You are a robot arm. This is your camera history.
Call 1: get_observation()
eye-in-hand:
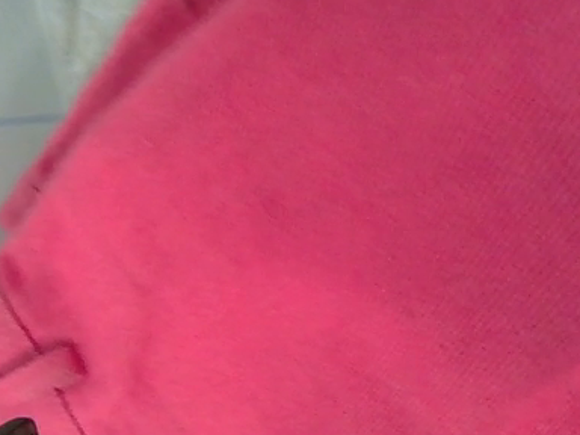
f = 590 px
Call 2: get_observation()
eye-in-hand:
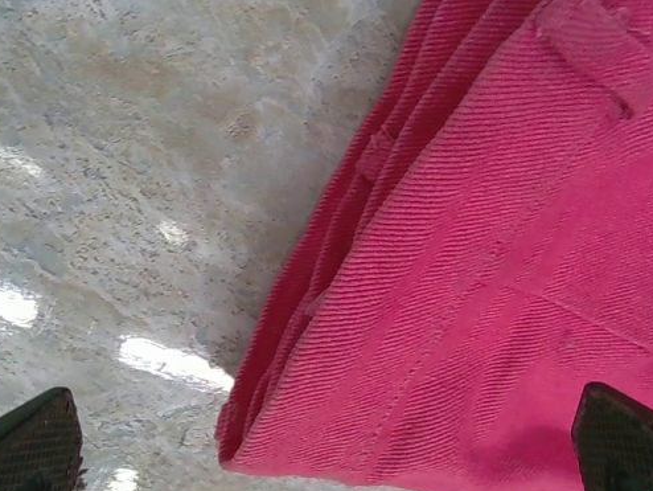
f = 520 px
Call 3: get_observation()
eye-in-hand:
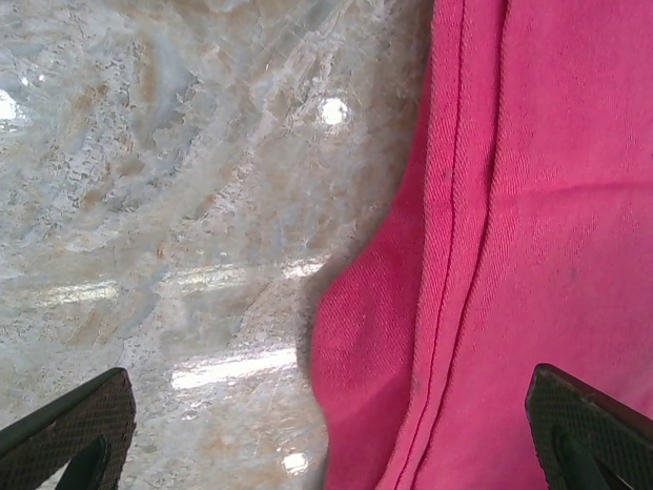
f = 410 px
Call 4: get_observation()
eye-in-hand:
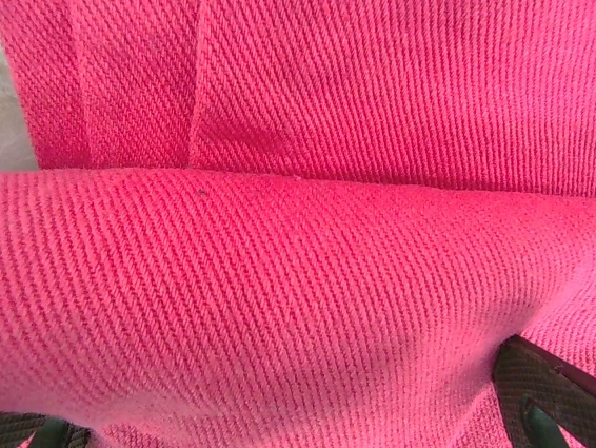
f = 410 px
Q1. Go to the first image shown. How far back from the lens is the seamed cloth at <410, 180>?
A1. 12.6 centimetres from the camera.

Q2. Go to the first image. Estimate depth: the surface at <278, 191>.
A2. I'd estimate 14.1 centimetres.

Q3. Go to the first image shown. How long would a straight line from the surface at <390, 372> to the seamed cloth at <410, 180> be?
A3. Around 4.8 centimetres.

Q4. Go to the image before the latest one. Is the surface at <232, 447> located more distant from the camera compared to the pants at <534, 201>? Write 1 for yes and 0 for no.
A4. 1

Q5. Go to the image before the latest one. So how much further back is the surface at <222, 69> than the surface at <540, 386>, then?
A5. My estimate is 5.7 centimetres.

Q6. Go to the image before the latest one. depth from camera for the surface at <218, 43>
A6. I'd say 14.4 centimetres.

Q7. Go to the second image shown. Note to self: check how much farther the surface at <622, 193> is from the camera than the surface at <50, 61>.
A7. Roughly 4.1 centimetres.

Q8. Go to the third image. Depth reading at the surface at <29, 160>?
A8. 13.4 centimetres.

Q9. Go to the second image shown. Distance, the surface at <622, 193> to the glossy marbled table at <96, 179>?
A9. It's about 14.8 centimetres.

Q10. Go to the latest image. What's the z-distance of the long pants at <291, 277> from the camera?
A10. Estimated at 6.9 centimetres.

